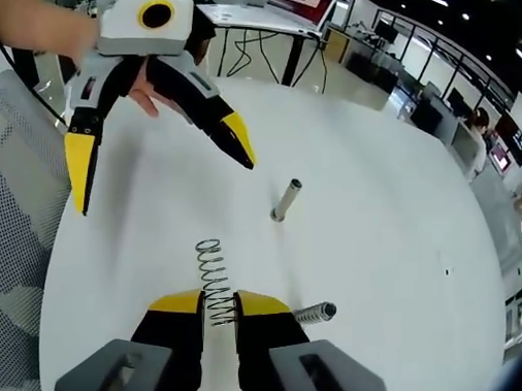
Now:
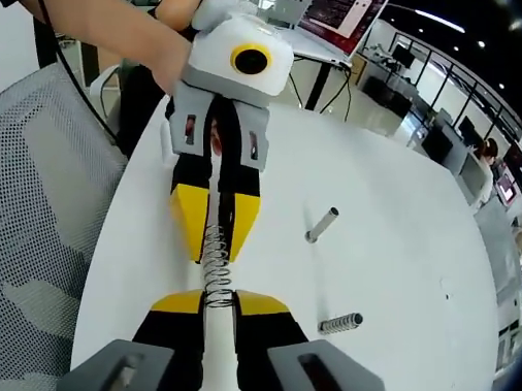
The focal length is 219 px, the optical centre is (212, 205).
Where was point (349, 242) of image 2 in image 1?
[325, 218]
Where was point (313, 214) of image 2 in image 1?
[279, 189]
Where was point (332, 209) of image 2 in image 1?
[294, 182]
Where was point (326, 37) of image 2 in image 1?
[295, 10]
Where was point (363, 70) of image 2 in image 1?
[346, 48]
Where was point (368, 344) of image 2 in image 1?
[353, 332]
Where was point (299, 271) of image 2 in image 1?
[263, 253]
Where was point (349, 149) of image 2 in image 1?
[325, 120]
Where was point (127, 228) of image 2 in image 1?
[81, 219]
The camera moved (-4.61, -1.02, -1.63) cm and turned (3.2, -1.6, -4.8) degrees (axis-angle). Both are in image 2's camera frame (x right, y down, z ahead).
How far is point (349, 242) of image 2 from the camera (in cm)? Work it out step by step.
Match in image 1: (325, 218)
Lens distortion: too large to triangulate
Estimated depth ≈ 26.7 cm
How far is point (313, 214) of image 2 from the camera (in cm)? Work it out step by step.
Match in image 1: (279, 189)
Lens distortion: too large to triangulate
Estimated depth ≈ 28.9 cm
